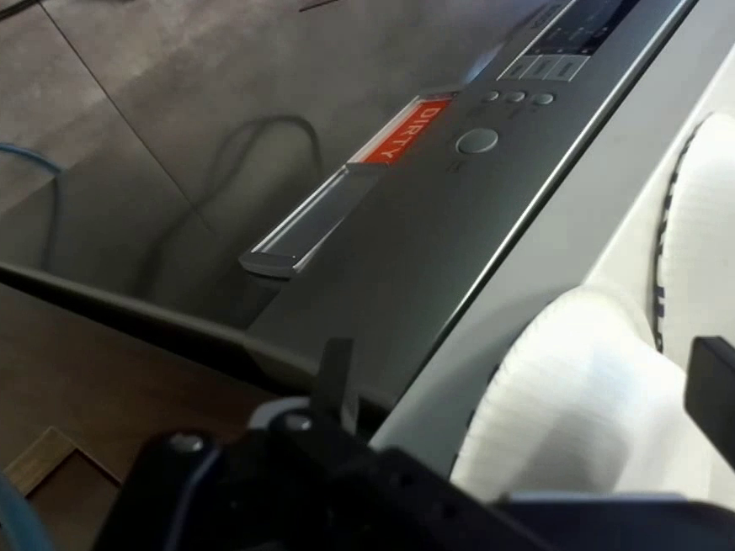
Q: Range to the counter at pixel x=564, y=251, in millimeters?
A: 236 millimeters
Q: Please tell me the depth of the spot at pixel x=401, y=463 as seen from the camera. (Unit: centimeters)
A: 9.5 centimeters
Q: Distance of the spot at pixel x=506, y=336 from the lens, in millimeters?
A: 215 millimeters
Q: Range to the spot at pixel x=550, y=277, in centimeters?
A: 22.9 centimeters
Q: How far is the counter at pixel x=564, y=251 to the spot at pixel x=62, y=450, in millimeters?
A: 261 millimeters
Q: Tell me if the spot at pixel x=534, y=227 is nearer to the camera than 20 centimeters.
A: No
